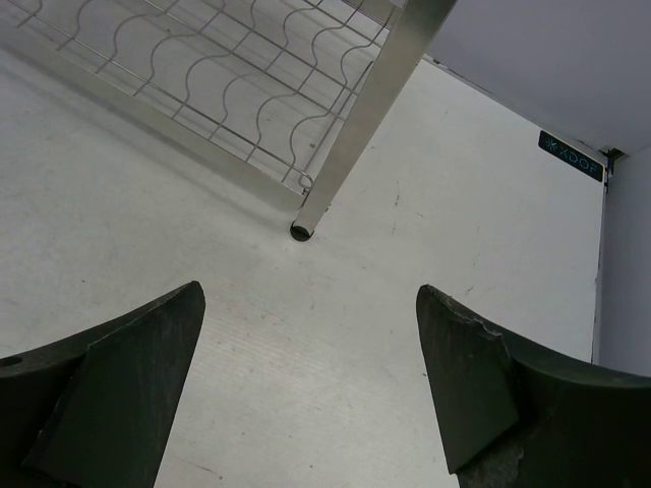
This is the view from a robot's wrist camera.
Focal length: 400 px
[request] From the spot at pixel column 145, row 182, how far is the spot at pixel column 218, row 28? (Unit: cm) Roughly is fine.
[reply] ~22 centimetres.
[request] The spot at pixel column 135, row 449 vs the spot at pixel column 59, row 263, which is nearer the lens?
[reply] The spot at pixel column 135, row 449.
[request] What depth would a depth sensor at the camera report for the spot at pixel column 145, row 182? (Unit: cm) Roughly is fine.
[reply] ~38 centimetres.
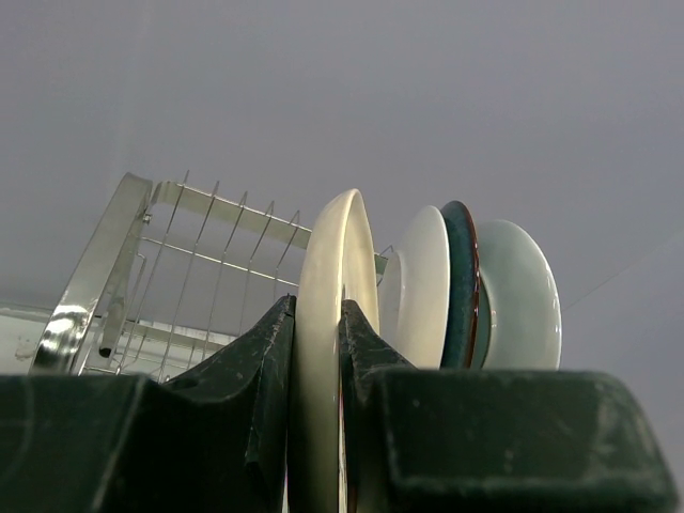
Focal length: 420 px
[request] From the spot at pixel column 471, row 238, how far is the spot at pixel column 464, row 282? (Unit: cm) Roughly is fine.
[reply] ~4 centimetres.
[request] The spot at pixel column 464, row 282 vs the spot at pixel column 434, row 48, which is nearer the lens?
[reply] The spot at pixel column 464, row 282.
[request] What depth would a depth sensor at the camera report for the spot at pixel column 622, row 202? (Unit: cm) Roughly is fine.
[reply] ~62 centimetres.
